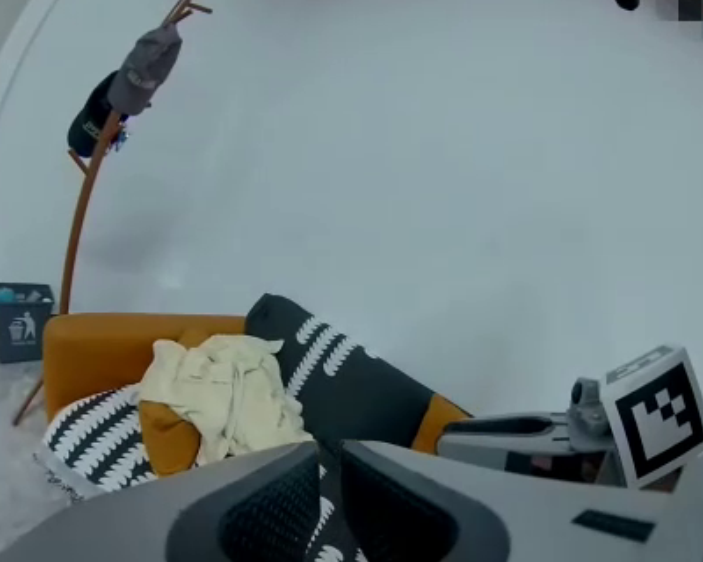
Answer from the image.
Quick one: depth of the point at x=338, y=169?
0.887 metres
Report the point-to-point distance between the point at x=289, y=267 and the point at x=545, y=236.
0.779 metres
What's the 3D distance the point at x=394, y=299 to the point at x=362, y=434?
0.381 metres
How much more distant than the point at x=289, y=267 is the point at x=166, y=285?
0.268 metres
Depth of the point at x=545, y=236 from the viewer?
0.624 metres
Give me the depth of the point at x=362, y=434.
0.622 metres
